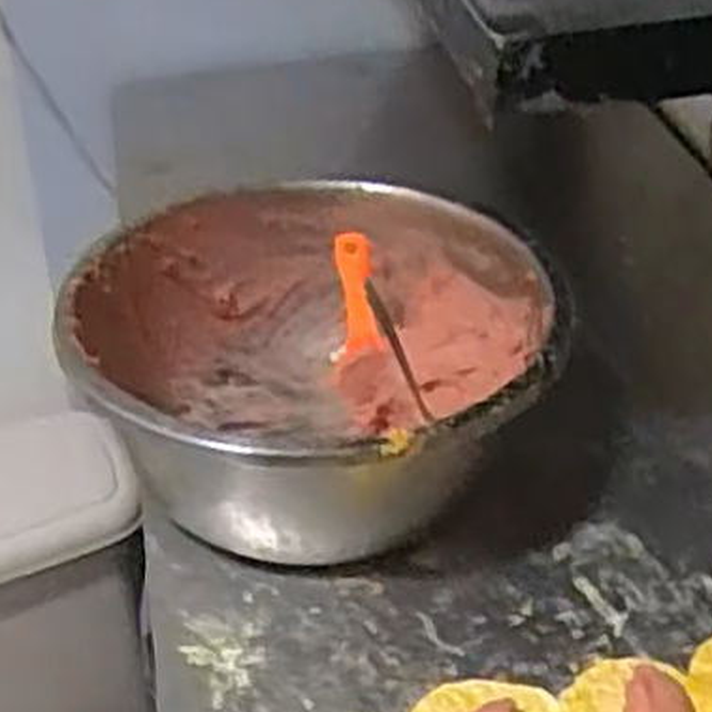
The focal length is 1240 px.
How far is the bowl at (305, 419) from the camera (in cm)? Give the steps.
Edge pixels: (52, 329), (571, 329)
Physical size ≈ 31.6 cm
Apparent size = 571 - 52 = 519 px
Distance = focal length · physical size / apparent size = 1240 · 31.6 / 519 = 75.5 cm
